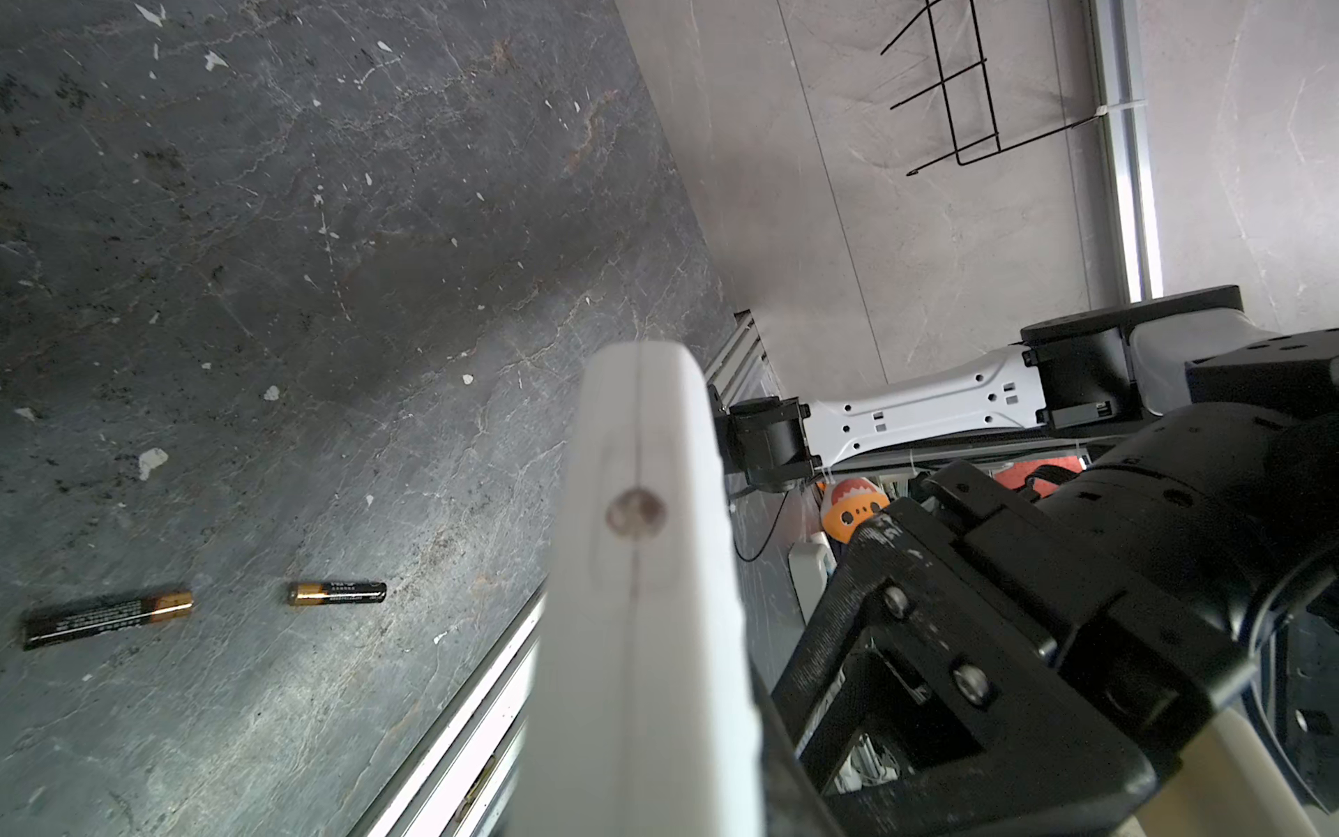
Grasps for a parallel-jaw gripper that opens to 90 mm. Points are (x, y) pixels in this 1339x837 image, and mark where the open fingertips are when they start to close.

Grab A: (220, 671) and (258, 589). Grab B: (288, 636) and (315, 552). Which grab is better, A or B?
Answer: B

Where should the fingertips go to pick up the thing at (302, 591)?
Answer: [[331, 626], [345, 558]]

